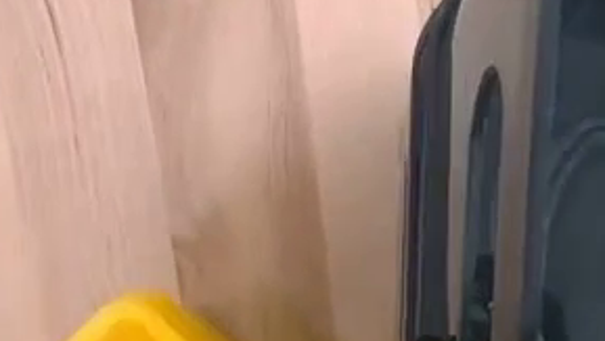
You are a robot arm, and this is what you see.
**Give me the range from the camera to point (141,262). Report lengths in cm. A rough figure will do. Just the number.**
23

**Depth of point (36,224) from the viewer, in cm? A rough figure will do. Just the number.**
23

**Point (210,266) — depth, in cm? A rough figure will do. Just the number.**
23

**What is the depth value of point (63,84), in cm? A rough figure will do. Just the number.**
23

